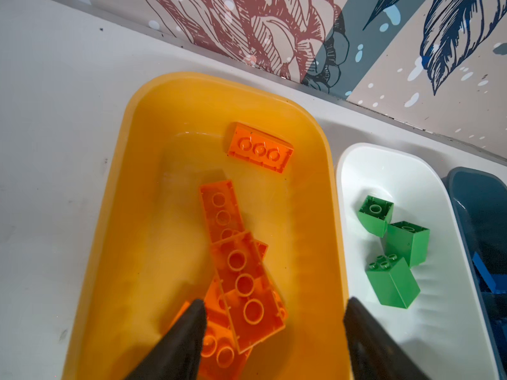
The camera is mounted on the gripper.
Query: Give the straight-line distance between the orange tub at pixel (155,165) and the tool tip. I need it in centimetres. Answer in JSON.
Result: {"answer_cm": 15.6}
